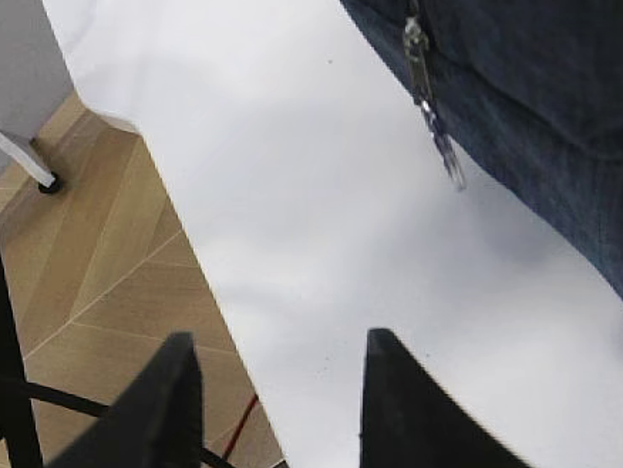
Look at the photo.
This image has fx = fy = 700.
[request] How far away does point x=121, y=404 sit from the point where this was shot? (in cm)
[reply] About 9.1 cm.
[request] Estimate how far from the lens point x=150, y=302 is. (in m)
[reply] Maybe 1.359 m.
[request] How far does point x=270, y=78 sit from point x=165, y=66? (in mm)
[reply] About 76 mm apart.
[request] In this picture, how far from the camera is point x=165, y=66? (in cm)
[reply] The camera is 36.3 cm from point x=165, y=66.
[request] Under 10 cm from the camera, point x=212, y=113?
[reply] Nope.
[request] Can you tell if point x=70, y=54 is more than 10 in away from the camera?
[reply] Yep.
